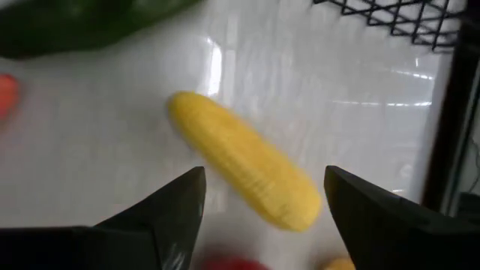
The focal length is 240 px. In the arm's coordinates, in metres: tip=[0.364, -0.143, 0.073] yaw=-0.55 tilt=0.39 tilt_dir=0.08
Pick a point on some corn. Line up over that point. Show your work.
Corn: at (244, 172)
Going straight down, the gripper lands at: (232, 154)
Offset right in the image ≈ 0.008 m
Offset up in the image ≈ -0.013 m
Image right, in the arm's axes = (cos(yaw), sin(yaw)) = (cos(-0.55), sin(-0.55)) = (0.853, -0.523)
Image up, in the arm's axes = (-sin(yaw), cos(yaw)) = (0.523, 0.853)
Move = offset right * image right + offset up * image up = 0.008 * (0.853, -0.523) + (-0.013) * (0.523, 0.853) = (0.000, -0.015) m
Target = tip + move = (0.364, -0.143) + (0.000, -0.015) = (0.364, -0.158) m
Distance to move = sqrt(0.000^2 + (-0.015)^2) = 0.015 m
Lined up already (within 0.02 m)? 0.015 < 0.02, so yes
